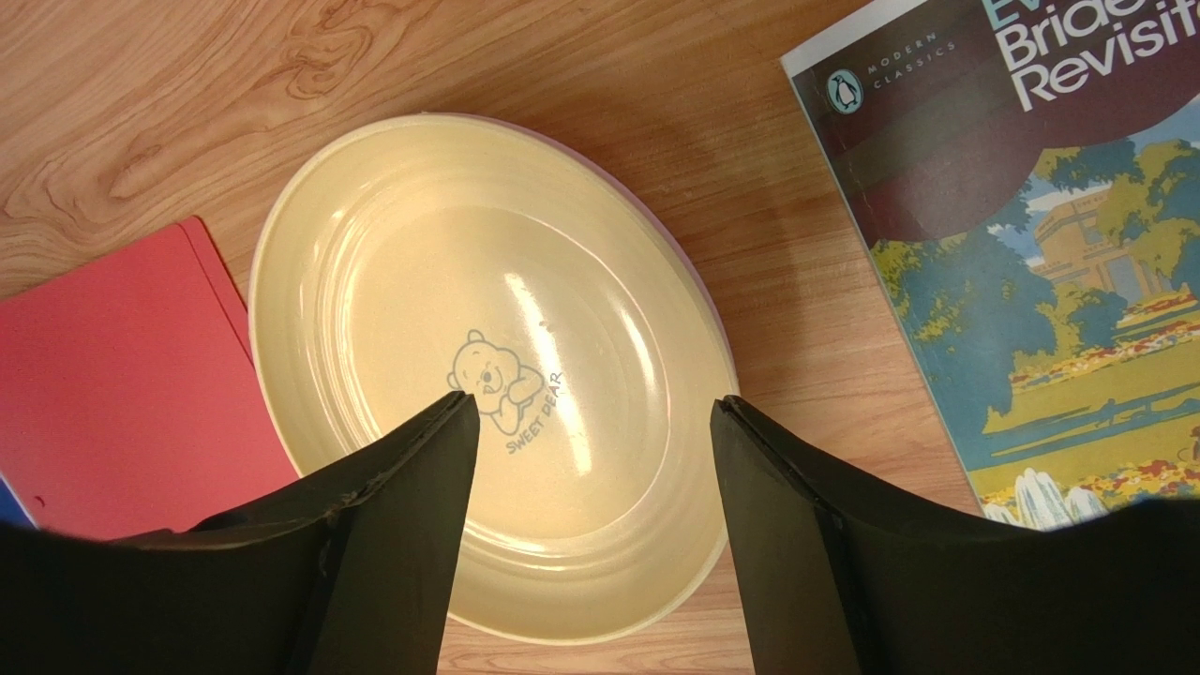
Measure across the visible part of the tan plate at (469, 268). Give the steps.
Actual size ≈ 18.8 cm
Opposite edges: (297, 174), (711, 566)
Size in pixels = √((711 - 297)² + (566 - 174)²) = 570 px
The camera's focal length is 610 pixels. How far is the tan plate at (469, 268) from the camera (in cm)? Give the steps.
Distance = focal length × actual size / size in pixels = 610 × 18.8 / 570 = 20.1 cm
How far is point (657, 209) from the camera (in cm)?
20.3
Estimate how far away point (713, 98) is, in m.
0.186
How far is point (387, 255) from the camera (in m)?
0.229
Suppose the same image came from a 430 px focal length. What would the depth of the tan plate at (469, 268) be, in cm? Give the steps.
Distance = focal length × actual size / size in pixels = 430 × 18.8 / 570 = 14.2 cm
